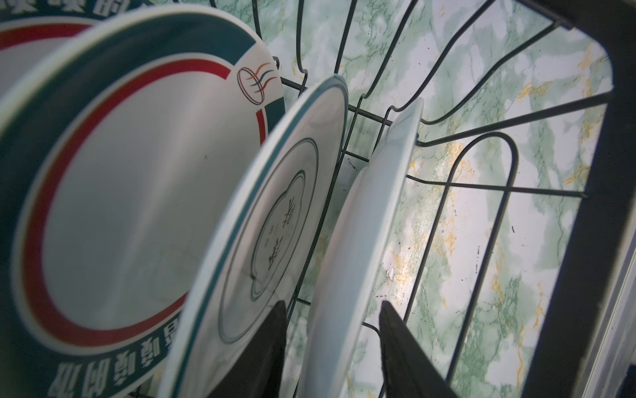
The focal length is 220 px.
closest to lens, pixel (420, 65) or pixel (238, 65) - Pixel (238, 65)
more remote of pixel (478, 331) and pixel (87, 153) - Pixel (478, 331)
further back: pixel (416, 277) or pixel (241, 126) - Pixel (416, 277)
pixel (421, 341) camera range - 23.3 centimetres
